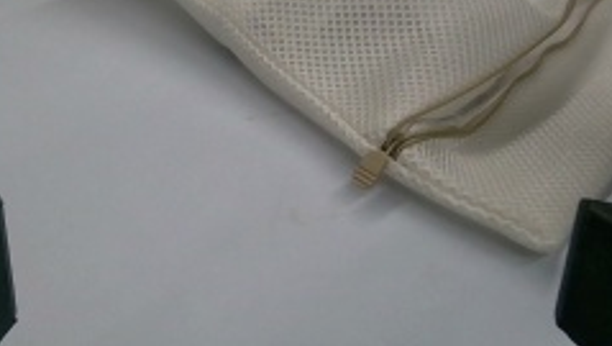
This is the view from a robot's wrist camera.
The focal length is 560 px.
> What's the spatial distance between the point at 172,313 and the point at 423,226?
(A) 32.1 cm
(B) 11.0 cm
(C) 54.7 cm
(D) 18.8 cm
(B) 11.0 cm
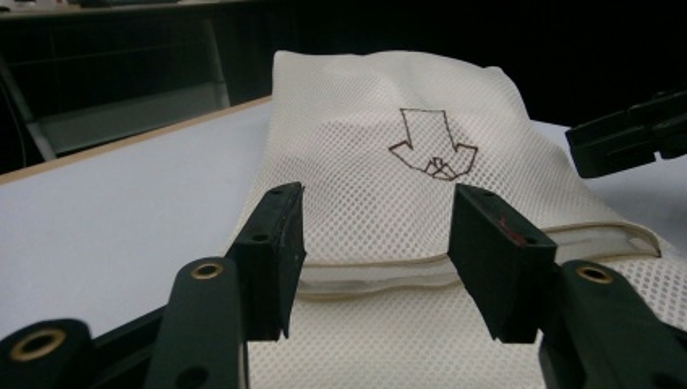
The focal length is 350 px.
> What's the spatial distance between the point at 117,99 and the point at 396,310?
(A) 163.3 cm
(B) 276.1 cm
(A) 163.3 cm
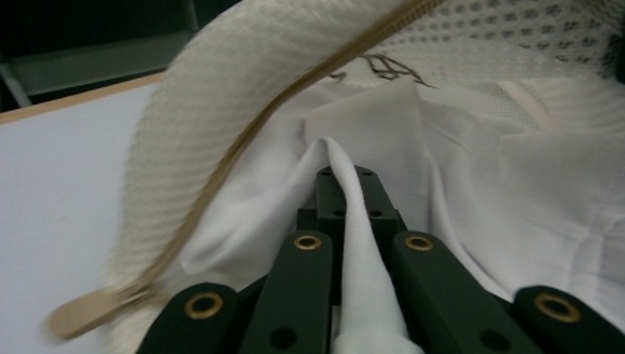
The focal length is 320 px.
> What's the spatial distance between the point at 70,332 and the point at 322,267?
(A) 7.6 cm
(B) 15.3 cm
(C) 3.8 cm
(B) 15.3 cm
